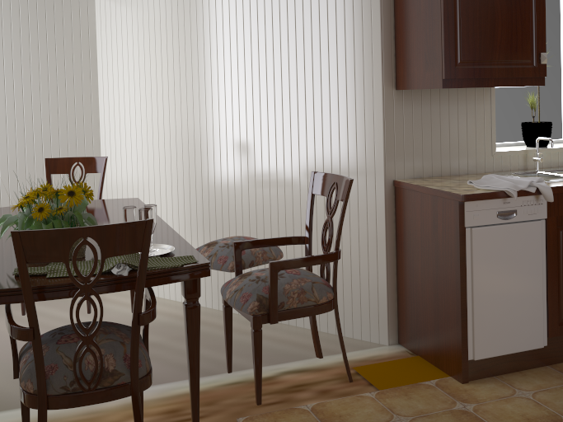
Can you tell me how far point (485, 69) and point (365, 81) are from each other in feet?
2.08

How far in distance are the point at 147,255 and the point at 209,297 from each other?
2.55 meters

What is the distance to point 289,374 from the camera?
3.39 m

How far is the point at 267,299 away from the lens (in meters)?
2.56

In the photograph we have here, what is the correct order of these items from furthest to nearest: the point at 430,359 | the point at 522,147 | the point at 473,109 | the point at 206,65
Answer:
the point at 206,65 > the point at 522,147 > the point at 473,109 > the point at 430,359

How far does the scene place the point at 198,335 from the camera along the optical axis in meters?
2.28

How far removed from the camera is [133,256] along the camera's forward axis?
2.20m

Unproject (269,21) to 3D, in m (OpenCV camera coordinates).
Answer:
(-0.07, -1.02, 3.88)

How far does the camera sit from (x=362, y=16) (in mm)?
3505

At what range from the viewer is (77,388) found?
1.95 meters

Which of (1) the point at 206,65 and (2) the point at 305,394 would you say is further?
(1) the point at 206,65

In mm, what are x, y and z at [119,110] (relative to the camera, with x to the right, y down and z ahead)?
(-1051, -653, 4756)

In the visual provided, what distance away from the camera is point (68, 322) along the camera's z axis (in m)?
4.30

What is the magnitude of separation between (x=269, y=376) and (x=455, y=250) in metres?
1.01

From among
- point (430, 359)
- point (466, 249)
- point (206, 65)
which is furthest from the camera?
point (206, 65)

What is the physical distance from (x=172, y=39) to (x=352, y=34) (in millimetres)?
1307

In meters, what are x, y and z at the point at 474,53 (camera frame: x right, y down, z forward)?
(0.85, -0.69, 3.12)

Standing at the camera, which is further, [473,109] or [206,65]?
[206,65]

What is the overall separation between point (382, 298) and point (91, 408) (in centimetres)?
143

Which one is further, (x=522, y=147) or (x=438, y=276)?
(x=522, y=147)

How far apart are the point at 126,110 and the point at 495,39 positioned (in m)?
2.51

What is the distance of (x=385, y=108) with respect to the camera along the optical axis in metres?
3.52

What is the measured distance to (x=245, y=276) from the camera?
107 inches
